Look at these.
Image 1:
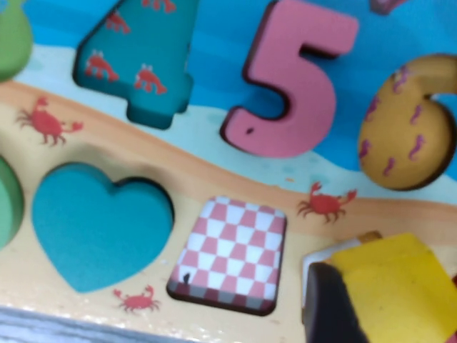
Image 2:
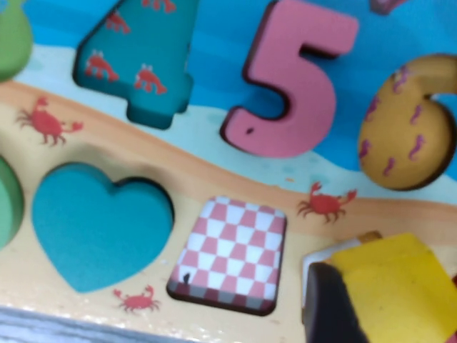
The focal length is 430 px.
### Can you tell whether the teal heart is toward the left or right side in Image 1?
left

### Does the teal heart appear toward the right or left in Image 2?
left

